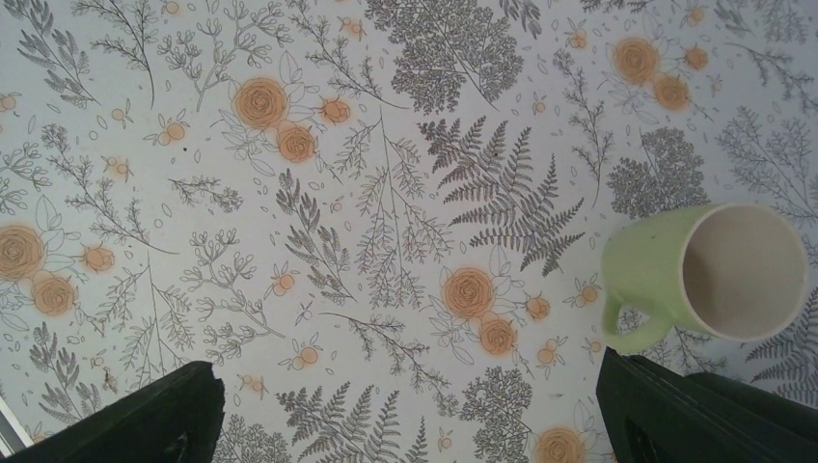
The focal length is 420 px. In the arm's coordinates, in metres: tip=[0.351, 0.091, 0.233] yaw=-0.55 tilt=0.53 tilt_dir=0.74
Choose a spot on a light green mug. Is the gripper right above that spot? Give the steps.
Light green mug: pixel (705, 265)
Going straight down, the gripper lands at: (376, 298)
Error right in the image ≈ 0.239 m
Error up in the image ≈ 0.022 m
Image right, in the arm's axes = (cos(yaw), sin(yaw)) = (cos(-0.55), sin(-0.55)) = (0.853, -0.523)
Image up, in the arm's axes = (-sin(yaw), cos(yaw)) = (0.523, 0.853)
Move = error right × image right + error up × image up = 0.239 × (0.853, -0.523) + 0.022 × (0.523, 0.853) = (0.215, -0.106) m
Goal = tip + move = (0.351, 0.091) + (0.215, -0.106) = (0.566, -0.015) m
Distance to move = √(0.215² + (-0.106)²) = 0.240 m
Lined up (within 0.02 m)? 0.240 ≥ 0.02, so no
